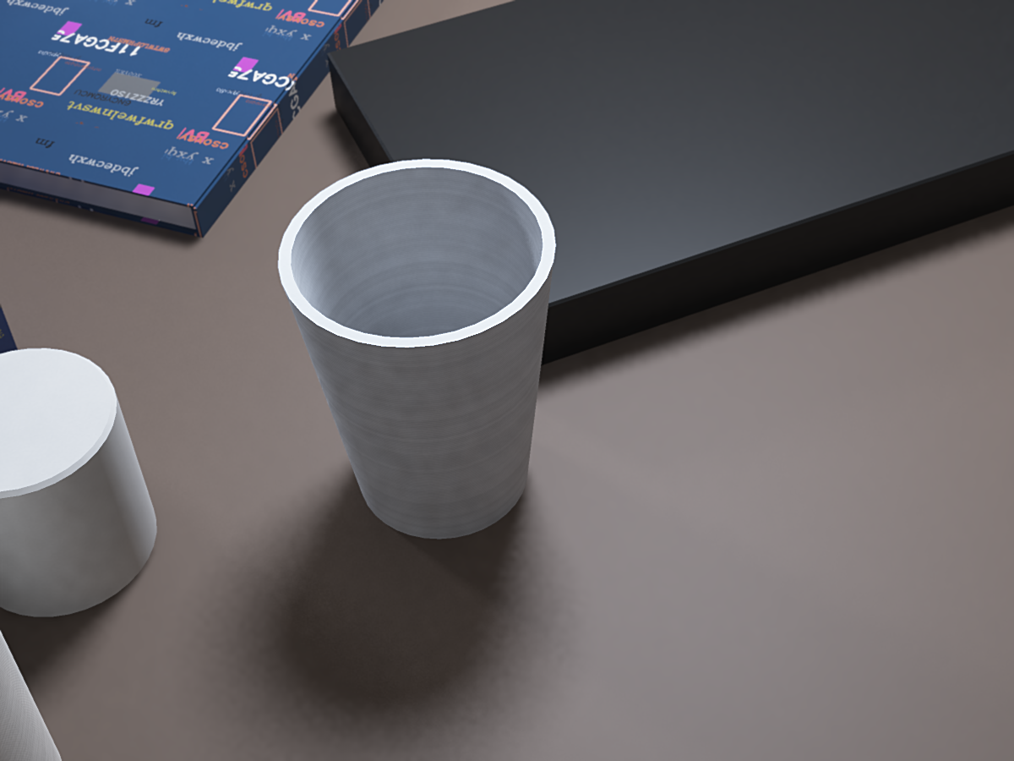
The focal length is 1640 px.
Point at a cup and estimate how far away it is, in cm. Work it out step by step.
Location: (420, 278)
Edges: (383, 165), (513, 505)
Apparent size = sqrt((513 - 383)^2 + (505 - 165)^2) = 364 px
Real size: about 9.7 cm
Distance = focal length * real size / apparent size = 1640 * 9.7 / 364 = 43.7 cm
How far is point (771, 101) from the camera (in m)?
0.52
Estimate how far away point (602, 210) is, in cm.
49.1
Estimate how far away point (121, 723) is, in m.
0.41
